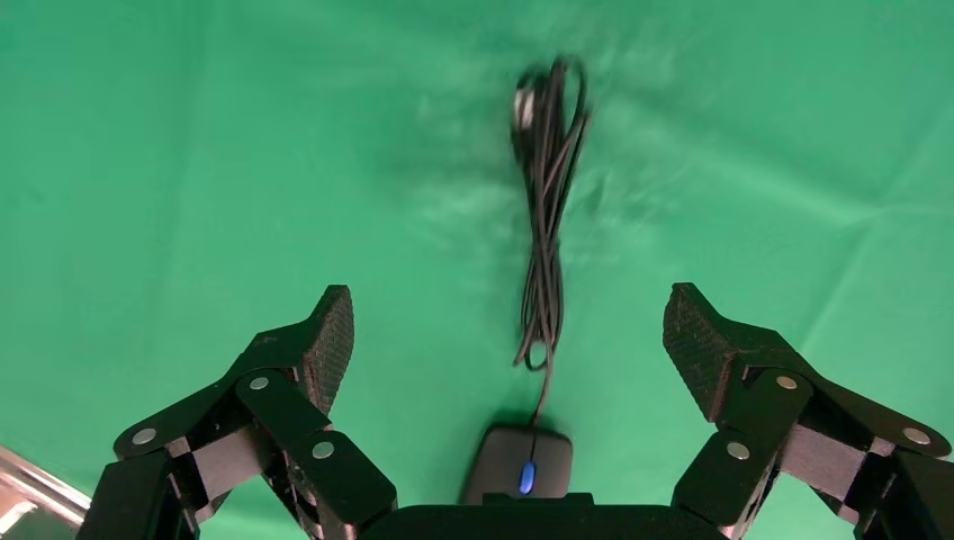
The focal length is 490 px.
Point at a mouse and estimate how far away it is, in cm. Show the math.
Location: (521, 467)
Endpoints: (473, 464), (570, 464)
Size in pixels = 570 - 473 = 97 px
Real size: about 5.4 cm
Distance from the camera = focal length * real size / size in pixels = 490 * 5.4 / 97 = 27.3 cm
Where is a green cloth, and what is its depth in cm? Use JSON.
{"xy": [257, 156], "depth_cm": 21.2}
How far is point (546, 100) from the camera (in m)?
0.214
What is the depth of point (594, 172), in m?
0.229
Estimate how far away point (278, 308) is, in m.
0.233
